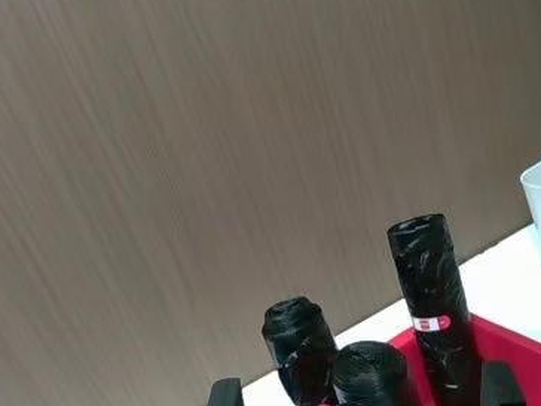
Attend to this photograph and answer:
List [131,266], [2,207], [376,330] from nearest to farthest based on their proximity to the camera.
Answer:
[2,207] < [131,266] < [376,330]

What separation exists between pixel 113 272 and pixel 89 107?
0.145m

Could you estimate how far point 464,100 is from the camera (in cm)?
63.2

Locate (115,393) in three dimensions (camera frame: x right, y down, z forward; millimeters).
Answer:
(-141, 174, 556)

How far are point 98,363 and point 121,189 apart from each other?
6.25 inches

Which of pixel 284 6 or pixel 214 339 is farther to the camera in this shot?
pixel 214 339

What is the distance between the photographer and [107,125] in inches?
20.30

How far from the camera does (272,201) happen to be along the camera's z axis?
0.577 m

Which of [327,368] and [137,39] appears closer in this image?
[327,368]

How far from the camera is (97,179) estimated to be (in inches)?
20.47

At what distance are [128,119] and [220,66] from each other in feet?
0.310

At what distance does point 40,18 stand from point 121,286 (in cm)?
23.3

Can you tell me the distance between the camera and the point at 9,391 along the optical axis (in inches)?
20.63

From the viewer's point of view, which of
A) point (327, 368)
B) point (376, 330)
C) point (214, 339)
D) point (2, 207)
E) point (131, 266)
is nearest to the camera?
point (327, 368)

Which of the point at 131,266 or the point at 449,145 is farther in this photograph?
the point at 449,145

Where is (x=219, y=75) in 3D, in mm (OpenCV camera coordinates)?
(-45, -116, 539)

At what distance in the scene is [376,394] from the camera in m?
0.286

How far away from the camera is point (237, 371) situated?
59.7 cm

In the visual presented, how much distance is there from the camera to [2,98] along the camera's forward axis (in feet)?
1.597

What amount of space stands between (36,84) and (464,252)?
0.481m

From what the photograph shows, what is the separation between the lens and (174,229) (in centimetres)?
54.9

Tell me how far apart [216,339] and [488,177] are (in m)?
0.357

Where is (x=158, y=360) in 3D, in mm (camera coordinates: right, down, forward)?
(-104, 148, 566)
